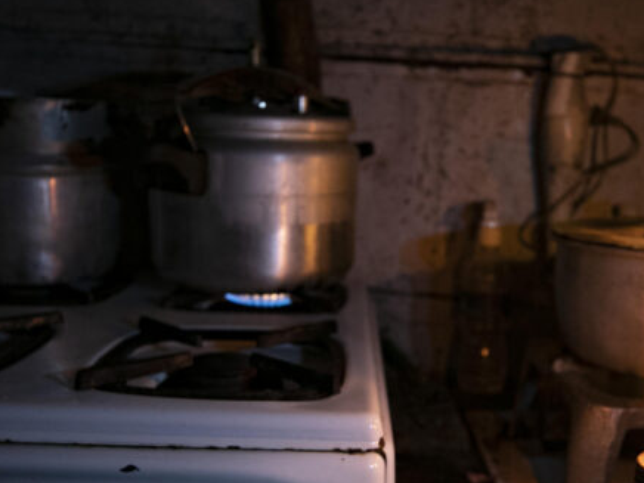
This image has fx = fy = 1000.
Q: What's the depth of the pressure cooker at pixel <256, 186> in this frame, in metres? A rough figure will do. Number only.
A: 0.90
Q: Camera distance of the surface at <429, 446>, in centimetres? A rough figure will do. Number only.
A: 104
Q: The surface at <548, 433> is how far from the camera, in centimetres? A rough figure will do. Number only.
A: 109
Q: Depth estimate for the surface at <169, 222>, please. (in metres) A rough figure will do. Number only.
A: 0.94
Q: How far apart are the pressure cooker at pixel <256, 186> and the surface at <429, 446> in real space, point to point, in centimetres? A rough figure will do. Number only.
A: 33
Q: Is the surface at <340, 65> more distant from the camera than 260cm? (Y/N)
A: N.
